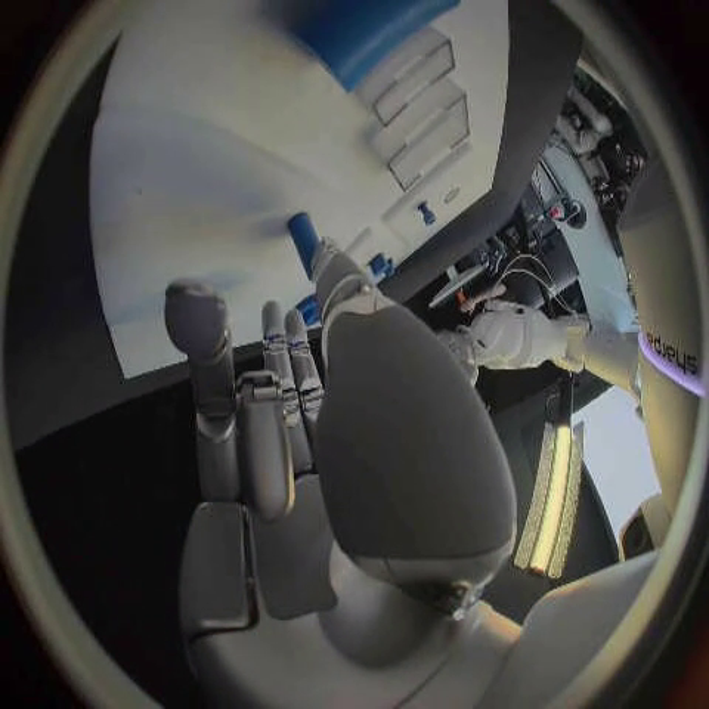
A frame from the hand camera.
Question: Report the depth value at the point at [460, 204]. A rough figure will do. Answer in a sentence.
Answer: The camera is separated from the point at [460, 204] by 0.23 m.

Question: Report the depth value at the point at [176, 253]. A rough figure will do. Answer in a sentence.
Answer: The camera is separated from the point at [176, 253] by 0.09 m.

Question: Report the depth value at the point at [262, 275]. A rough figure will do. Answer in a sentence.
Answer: The camera is separated from the point at [262, 275] by 0.16 m.

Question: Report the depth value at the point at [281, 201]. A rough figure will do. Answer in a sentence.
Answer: The camera is separated from the point at [281, 201] by 0.11 m.

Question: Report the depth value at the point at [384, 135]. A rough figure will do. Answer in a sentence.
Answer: The camera is separated from the point at [384, 135] by 0.09 m.

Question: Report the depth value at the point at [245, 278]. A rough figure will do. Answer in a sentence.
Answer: The camera is separated from the point at [245, 278] by 0.15 m.

